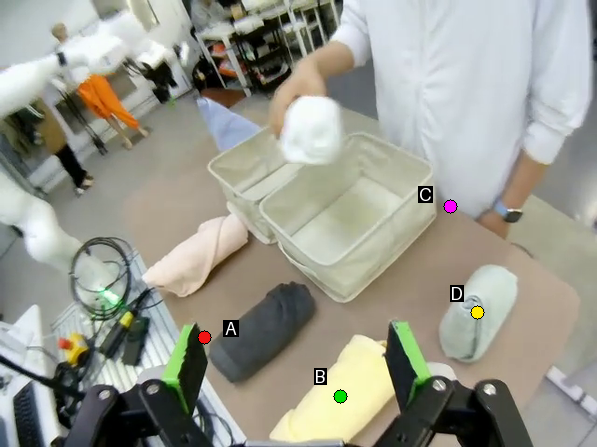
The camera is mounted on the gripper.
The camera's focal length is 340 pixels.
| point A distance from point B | 33 centimeters. |
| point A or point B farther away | Point A. |
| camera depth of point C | 68 centimeters. |
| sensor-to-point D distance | 34 centimeters. |
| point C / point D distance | 39 centimeters. |
